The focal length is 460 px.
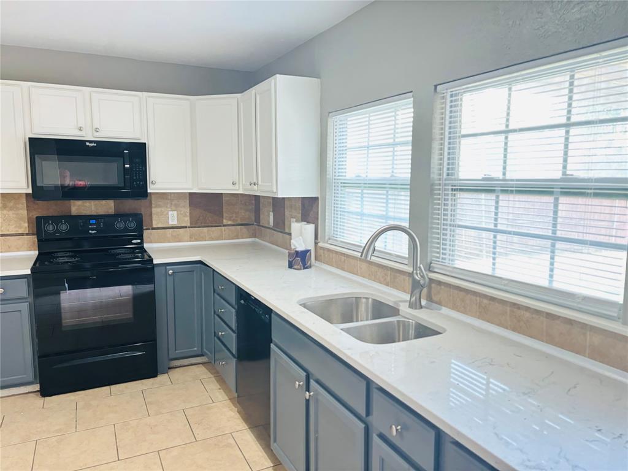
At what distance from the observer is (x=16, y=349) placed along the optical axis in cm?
305

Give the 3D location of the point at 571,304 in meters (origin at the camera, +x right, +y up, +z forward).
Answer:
(0.87, -0.23, 1.55)

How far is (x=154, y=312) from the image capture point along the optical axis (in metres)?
3.32

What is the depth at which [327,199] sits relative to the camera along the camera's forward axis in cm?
303

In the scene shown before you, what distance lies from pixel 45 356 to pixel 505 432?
3.00 m

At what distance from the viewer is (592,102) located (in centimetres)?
147

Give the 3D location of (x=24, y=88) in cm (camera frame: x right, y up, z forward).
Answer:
(-198, 101, 314)

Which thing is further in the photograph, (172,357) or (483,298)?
(172,357)

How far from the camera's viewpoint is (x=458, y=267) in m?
2.04

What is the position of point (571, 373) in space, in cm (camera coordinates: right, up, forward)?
(81, -43, 144)

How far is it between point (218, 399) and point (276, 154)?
1686mm

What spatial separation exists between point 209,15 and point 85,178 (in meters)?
1.50

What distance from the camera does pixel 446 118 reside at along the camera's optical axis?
2.06 meters

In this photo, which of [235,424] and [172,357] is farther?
[172,357]

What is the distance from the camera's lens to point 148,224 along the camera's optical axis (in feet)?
12.6

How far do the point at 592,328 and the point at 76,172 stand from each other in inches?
128

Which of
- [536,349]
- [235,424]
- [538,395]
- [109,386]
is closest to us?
[538,395]

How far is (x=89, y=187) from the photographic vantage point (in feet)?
10.9

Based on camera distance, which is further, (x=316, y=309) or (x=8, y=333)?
(x=8, y=333)

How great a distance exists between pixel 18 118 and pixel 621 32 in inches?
135

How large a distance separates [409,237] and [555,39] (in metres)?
0.97

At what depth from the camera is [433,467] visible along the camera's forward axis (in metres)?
1.24

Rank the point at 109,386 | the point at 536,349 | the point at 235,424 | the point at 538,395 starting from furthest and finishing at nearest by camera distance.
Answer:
the point at 109,386, the point at 235,424, the point at 536,349, the point at 538,395
